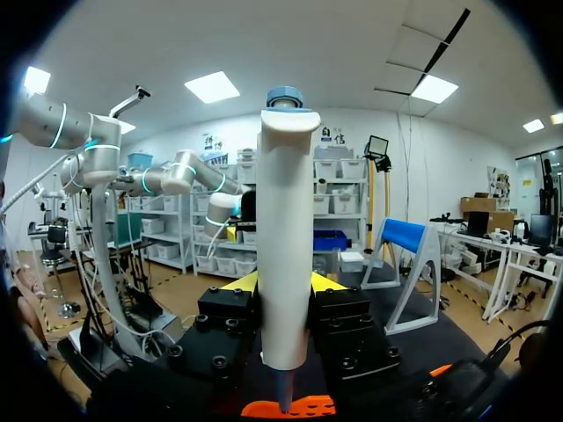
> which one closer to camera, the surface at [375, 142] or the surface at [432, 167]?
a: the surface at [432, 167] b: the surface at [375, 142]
b
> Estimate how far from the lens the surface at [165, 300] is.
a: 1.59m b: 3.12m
a
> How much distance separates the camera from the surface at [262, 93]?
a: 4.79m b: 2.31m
b
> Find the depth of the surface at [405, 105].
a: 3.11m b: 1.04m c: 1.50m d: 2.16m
d
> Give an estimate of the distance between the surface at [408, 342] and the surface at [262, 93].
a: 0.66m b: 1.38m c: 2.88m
c
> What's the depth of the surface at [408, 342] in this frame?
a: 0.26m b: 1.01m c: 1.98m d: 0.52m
a
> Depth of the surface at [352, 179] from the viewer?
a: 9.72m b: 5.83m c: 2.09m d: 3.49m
c
